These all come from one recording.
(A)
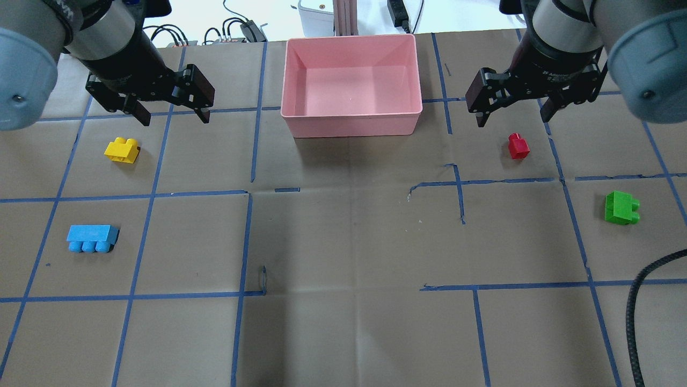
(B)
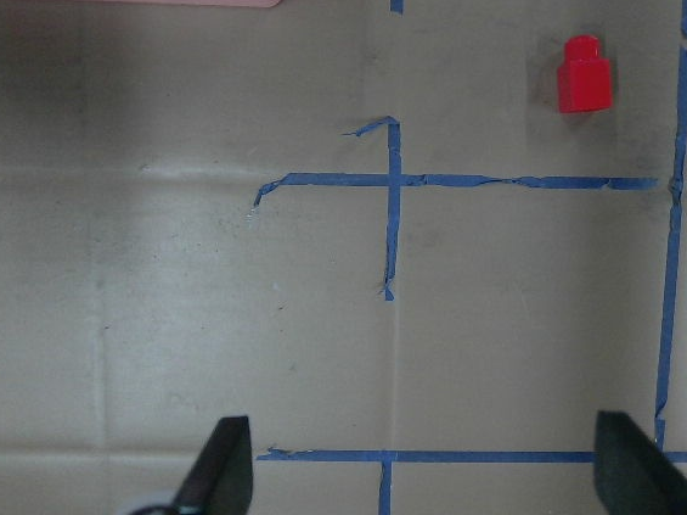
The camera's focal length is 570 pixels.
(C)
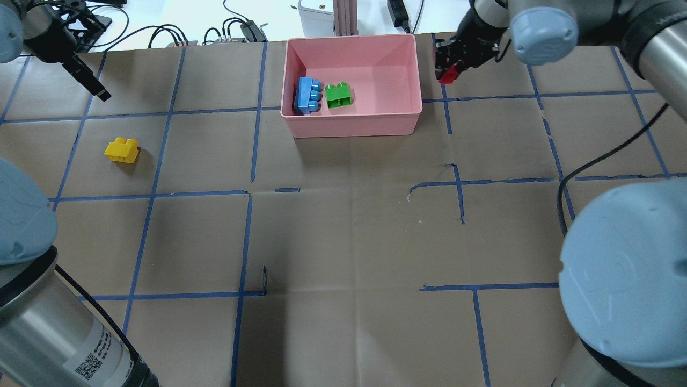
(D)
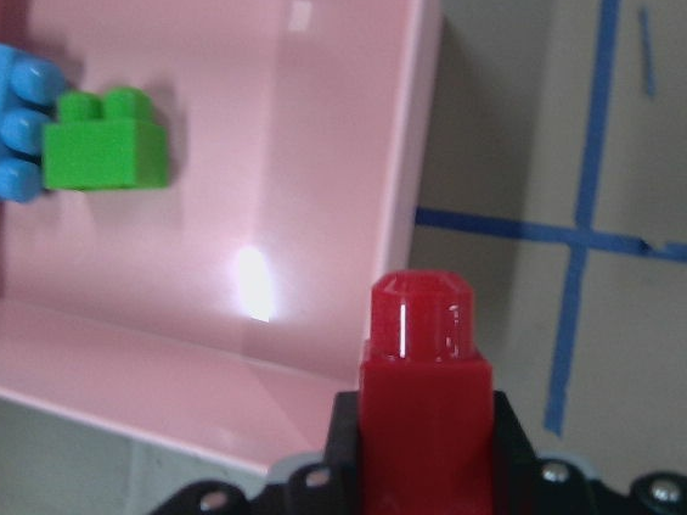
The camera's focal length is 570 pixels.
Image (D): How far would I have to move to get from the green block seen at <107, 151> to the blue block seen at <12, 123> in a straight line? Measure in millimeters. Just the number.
76
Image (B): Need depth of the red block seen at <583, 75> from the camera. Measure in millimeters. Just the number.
435
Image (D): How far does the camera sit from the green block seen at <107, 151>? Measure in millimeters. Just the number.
326
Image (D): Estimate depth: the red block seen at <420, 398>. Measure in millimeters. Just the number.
134
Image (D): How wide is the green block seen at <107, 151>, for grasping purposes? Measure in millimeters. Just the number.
71
